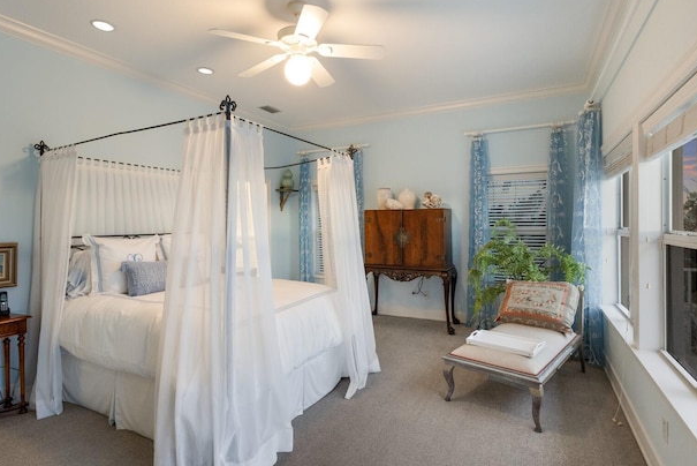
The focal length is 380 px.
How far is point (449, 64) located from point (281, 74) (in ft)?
5.65

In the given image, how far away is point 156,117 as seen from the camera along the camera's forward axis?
4112 mm

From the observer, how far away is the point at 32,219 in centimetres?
310

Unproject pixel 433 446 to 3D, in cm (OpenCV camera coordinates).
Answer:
(52, 131, 235)

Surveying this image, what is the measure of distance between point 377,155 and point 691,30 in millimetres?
4064

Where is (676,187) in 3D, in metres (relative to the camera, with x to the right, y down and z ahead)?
(2.00, -0.28, 2.35)

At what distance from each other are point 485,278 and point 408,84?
2.51 m

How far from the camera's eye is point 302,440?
95.8 inches

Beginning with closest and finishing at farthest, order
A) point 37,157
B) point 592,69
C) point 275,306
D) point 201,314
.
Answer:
point 201,314 < point 275,306 < point 37,157 < point 592,69

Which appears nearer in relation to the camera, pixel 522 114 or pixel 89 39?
pixel 89 39

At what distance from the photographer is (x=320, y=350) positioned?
2874mm

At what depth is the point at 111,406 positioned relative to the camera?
8.73 ft

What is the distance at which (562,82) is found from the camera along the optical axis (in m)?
4.32

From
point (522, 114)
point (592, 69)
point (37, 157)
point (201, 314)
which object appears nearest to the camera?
point (201, 314)

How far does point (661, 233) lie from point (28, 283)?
467 centimetres

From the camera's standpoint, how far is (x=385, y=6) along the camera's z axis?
2.76 metres

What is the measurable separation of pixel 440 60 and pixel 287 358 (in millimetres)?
3036

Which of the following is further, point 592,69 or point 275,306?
point 592,69

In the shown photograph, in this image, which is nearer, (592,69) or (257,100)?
(592,69)

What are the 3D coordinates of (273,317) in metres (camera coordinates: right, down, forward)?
(-0.44, 0.50, 2.25)

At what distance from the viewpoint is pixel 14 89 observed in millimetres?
3001

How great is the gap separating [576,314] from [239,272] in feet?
10.7

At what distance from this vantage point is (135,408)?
249cm
